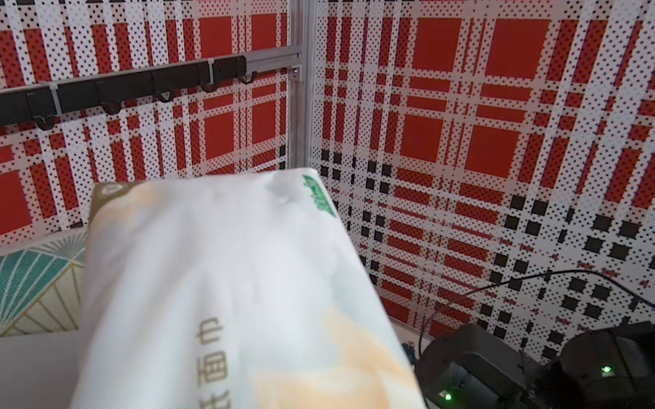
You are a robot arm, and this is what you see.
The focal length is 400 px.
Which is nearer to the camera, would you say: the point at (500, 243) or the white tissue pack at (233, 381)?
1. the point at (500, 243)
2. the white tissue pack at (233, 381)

2.

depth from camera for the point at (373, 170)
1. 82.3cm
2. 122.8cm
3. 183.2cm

1.

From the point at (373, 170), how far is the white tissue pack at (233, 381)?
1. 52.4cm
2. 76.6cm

2.

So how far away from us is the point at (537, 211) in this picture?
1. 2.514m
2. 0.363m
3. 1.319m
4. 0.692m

4.

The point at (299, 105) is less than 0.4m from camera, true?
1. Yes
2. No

2.

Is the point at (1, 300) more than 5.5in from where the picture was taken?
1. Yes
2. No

1.

